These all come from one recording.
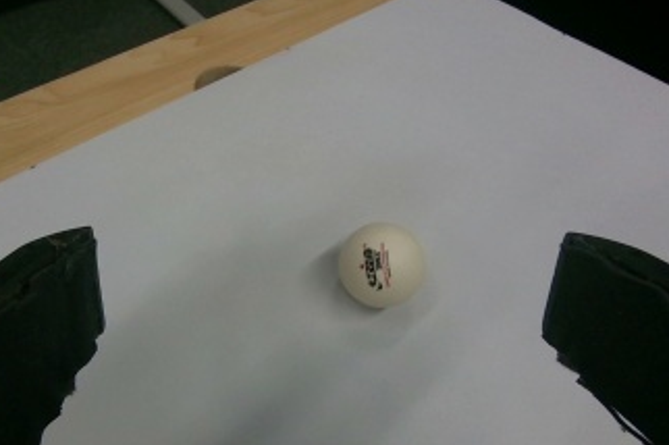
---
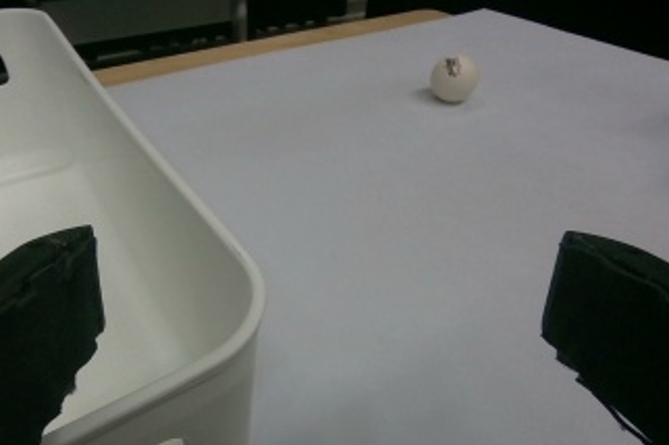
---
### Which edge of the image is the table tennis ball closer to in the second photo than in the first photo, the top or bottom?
top

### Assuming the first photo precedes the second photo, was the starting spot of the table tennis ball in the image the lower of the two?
yes

